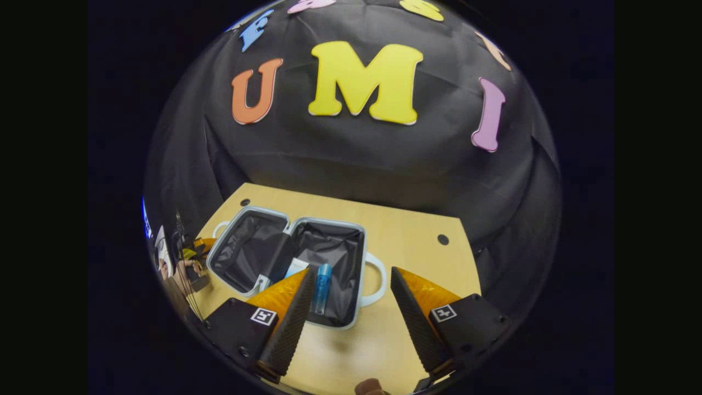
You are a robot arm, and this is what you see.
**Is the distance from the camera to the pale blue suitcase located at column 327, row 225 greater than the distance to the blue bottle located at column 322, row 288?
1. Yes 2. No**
1. Yes

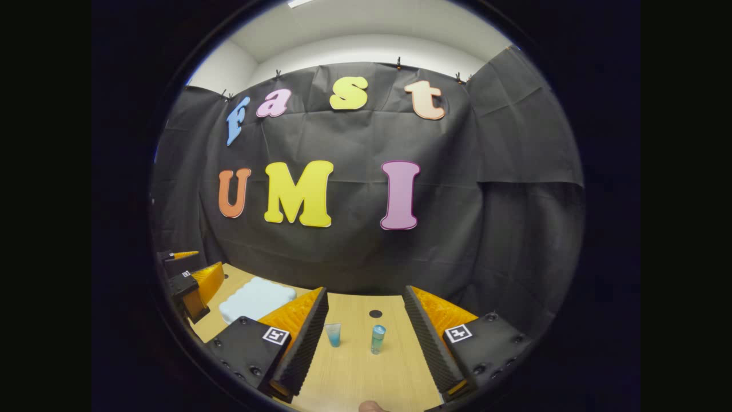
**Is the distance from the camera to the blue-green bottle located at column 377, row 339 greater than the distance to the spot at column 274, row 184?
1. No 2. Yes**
1. No

